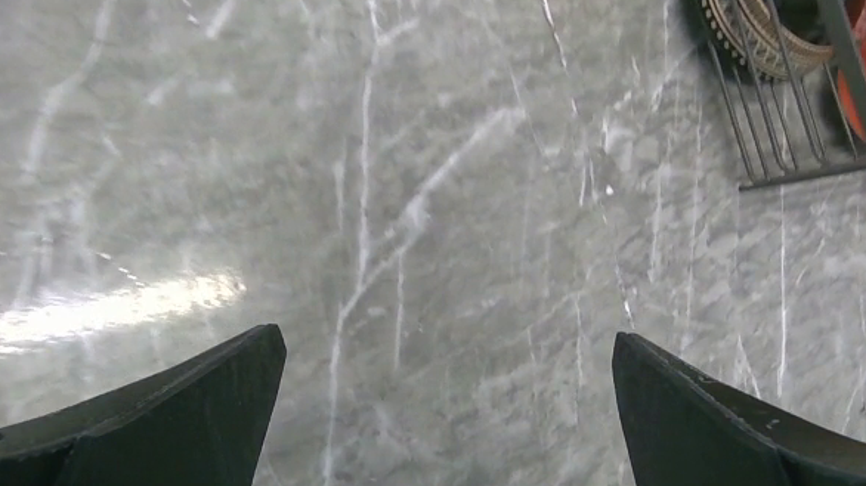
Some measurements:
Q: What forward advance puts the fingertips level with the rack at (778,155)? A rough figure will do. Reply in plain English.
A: Ignoring sideways offset, the rack at (778,155) is ahead of the fingertips along the gripper's axis by 222 mm.
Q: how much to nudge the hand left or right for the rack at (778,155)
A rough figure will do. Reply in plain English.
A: Compared with the fingertips, the rack at (778,155) sits off to the side by 206 mm right.
